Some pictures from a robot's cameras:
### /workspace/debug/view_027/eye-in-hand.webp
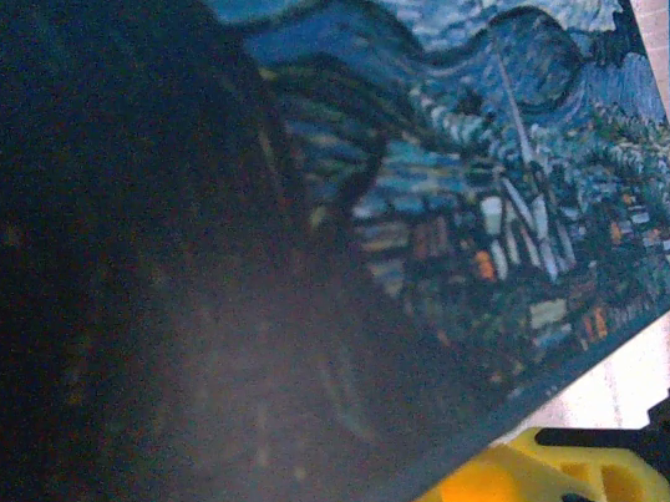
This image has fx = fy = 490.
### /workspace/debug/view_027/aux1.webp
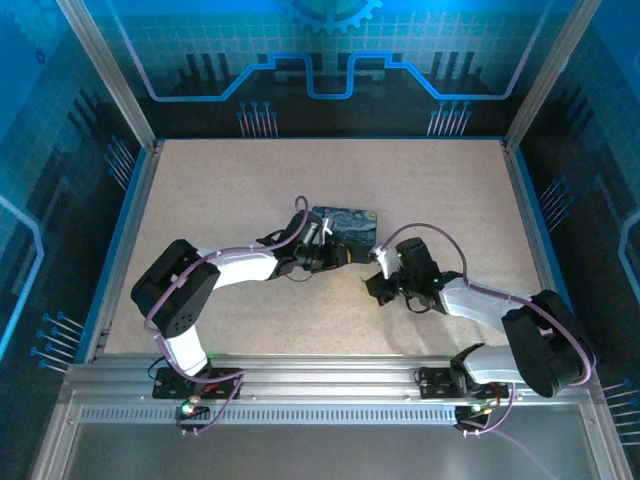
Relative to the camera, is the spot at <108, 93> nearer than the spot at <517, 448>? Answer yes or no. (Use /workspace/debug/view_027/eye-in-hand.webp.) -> yes
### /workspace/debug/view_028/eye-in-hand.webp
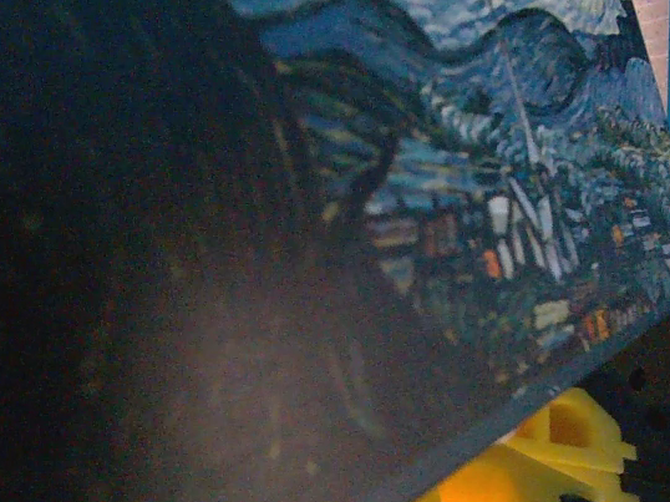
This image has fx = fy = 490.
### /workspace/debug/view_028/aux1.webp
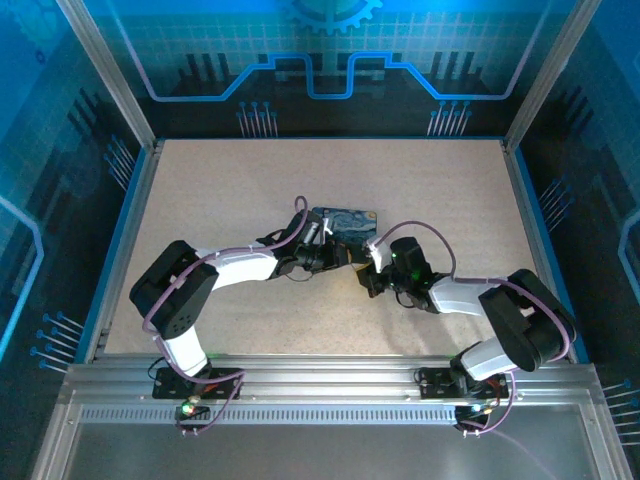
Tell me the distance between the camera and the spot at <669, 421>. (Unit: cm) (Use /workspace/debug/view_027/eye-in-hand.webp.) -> 15.5 centimetres
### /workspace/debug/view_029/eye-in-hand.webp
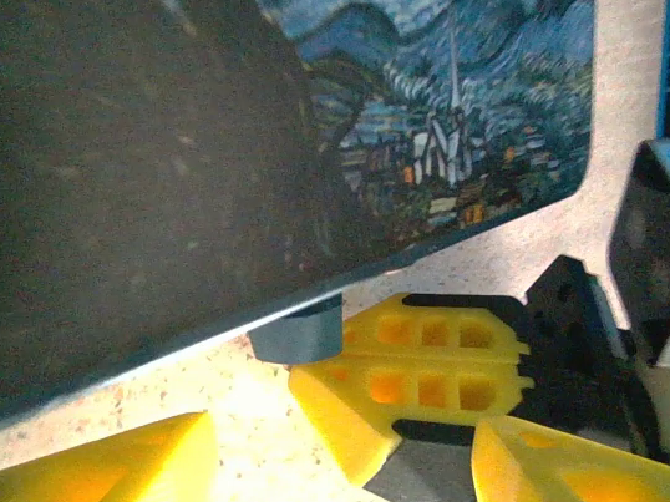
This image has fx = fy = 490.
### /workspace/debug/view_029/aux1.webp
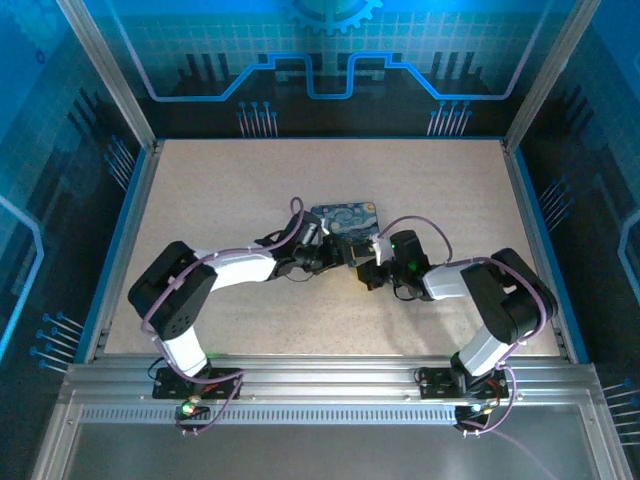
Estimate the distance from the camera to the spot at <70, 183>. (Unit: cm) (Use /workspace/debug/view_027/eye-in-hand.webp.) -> 3.7 centimetres
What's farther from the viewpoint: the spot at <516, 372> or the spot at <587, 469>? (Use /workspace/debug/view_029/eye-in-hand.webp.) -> the spot at <516, 372>
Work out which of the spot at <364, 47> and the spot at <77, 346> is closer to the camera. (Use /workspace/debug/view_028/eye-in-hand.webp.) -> the spot at <77, 346>
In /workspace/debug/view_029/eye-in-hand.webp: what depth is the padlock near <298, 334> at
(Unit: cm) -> 12.5 centimetres
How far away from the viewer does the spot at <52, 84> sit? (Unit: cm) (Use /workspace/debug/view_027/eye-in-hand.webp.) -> 3.8 centimetres
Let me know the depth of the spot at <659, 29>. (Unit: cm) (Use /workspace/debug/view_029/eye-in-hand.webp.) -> 45.9 centimetres
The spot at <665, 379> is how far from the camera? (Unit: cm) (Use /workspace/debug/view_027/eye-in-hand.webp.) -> 51.0 centimetres
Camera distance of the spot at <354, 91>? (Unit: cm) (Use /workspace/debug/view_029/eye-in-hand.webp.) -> 6.5 centimetres
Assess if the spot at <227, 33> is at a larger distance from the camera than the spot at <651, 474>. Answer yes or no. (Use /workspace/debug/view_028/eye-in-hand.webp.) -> no
